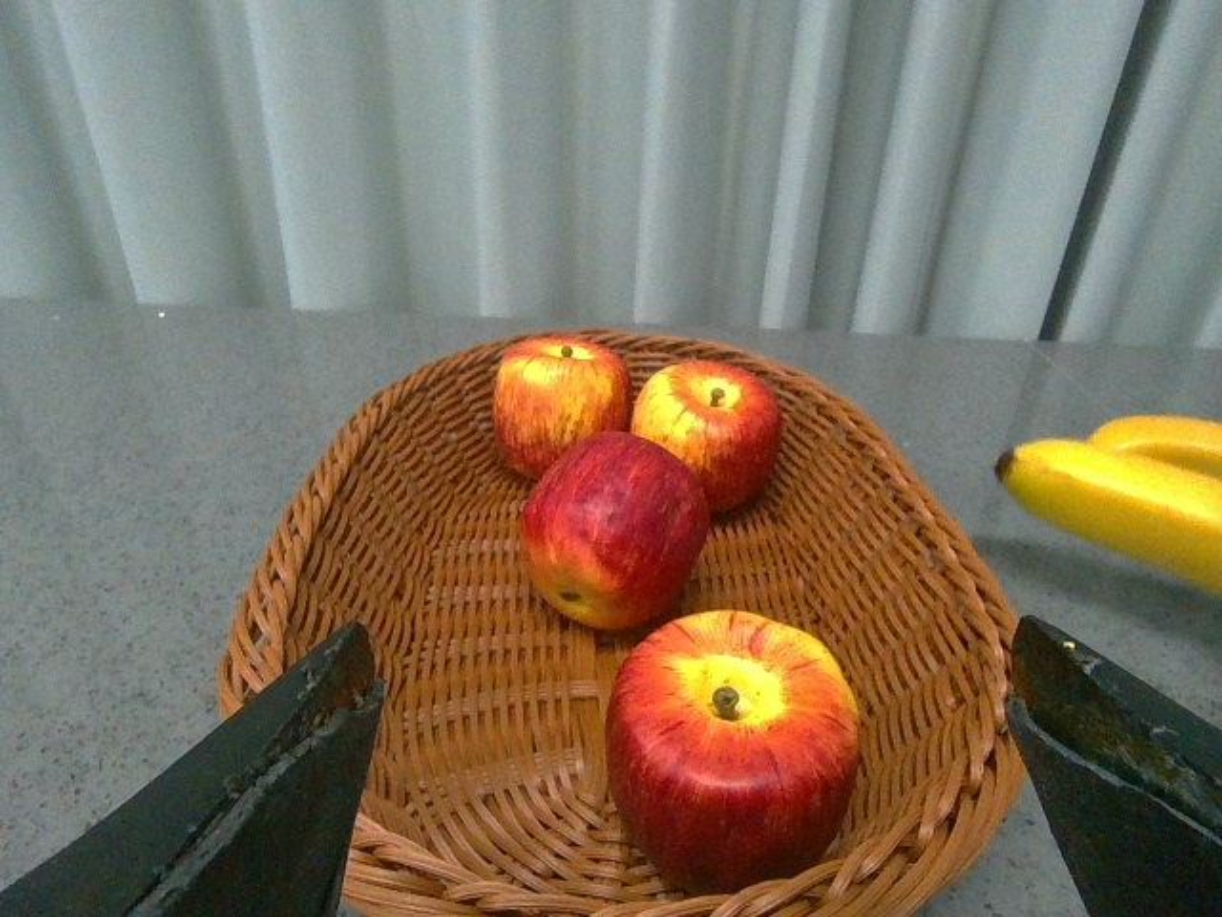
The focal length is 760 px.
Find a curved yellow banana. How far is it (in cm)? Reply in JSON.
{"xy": [1142, 507], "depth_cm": 29.0}
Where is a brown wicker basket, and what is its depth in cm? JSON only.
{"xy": [485, 816], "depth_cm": 22.8}
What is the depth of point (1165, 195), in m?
0.602
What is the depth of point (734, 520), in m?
0.367
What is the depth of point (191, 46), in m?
0.582
